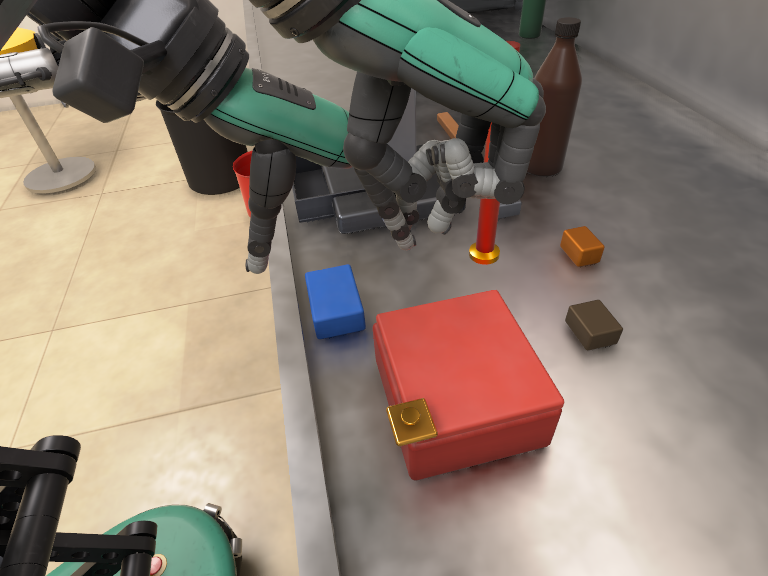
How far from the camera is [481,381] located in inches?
16.91

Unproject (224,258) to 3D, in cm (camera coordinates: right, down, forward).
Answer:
(-68.7, -12.7, 208.6)

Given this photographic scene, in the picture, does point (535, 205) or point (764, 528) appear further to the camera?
point (535, 205)

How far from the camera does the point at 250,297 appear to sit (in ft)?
6.225

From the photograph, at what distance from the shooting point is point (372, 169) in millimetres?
254

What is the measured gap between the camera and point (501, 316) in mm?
485

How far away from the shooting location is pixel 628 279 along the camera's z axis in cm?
62.3

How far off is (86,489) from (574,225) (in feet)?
4.747

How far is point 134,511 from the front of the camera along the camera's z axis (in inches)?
51.41

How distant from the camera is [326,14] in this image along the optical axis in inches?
6.76

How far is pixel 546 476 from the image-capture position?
441 mm

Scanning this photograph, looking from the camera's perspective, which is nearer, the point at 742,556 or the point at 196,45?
the point at 196,45

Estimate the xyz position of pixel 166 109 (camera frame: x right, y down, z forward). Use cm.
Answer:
(-105.3, -86.5, 234.4)

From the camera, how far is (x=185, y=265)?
2.065 meters

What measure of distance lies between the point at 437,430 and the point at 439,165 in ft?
0.780

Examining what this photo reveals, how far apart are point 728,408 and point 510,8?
150.1 centimetres

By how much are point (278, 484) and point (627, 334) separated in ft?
3.562

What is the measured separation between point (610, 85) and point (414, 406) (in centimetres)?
99.2

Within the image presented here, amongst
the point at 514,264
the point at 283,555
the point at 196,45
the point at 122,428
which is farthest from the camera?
the point at 122,428

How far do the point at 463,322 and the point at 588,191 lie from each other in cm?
42.8

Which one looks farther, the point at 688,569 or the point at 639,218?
the point at 639,218

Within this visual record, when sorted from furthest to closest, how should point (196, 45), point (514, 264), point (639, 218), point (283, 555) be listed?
point (283, 555)
point (639, 218)
point (514, 264)
point (196, 45)

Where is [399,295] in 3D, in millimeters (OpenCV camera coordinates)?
(20, 10, 624)
